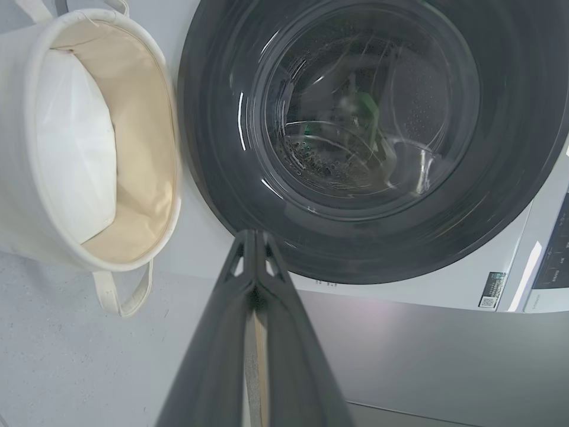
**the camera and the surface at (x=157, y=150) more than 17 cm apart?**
yes

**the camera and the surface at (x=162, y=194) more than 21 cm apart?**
yes

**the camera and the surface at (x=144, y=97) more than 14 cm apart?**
yes

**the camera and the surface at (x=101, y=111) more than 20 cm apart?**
yes

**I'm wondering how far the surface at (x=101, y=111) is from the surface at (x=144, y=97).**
4.5 cm

